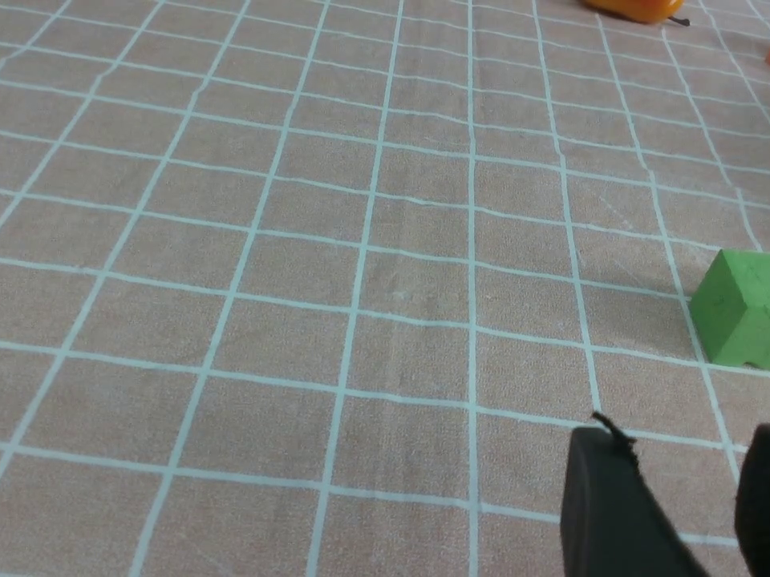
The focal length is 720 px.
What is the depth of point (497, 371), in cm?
29.8
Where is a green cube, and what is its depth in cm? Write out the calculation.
Position in the image: (758, 308)
Edge pixels: (753, 366), (765, 252)
Size in the image = √((765 - 753)² + (366 - 252)²) = 115 px
Real size ≈ 4.9 cm
Distance = focal length × real size / size in the image = 720 × 4.9 / 115 = 30.7 cm
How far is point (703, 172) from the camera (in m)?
0.43
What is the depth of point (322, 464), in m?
0.26
